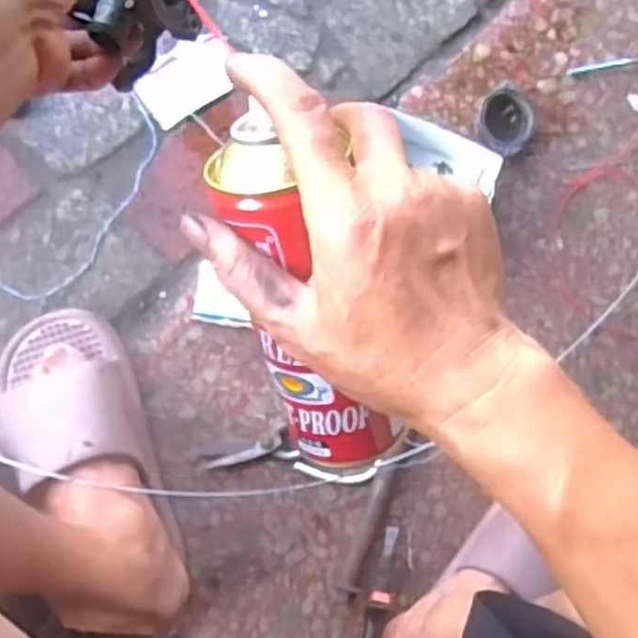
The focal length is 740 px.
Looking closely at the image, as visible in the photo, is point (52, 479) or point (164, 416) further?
point (164, 416)

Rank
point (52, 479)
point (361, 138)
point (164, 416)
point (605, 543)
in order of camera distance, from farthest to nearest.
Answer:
point (164, 416)
point (52, 479)
point (361, 138)
point (605, 543)

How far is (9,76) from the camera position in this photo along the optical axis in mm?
323

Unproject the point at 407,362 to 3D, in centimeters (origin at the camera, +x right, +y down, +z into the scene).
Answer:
(3.3, 1.6, 27.3)

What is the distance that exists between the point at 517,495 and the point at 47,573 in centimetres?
32.6

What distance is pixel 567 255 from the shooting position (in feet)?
2.374

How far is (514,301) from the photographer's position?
712 millimetres

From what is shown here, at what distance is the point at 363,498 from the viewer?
673 mm

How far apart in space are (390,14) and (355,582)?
1.773 ft

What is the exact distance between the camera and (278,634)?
66.6cm

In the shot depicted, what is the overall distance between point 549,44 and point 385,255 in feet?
1.889

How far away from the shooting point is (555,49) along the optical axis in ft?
2.414

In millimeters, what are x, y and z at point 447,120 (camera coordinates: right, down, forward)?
(127, -193, 722)

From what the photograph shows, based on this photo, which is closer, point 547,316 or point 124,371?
point 124,371

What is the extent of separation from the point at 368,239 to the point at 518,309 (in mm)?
485

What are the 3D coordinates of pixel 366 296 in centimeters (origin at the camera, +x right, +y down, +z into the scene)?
(1.8, -0.8, 26.6)

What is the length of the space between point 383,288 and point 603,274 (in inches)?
20.85

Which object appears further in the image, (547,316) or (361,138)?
(547,316)

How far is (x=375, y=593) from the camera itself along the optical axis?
636 millimetres

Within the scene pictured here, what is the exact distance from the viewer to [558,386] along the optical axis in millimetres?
273

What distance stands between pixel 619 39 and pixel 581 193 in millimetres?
170

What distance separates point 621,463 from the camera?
0.265 m

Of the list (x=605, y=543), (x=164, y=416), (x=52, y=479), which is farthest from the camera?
(x=164, y=416)
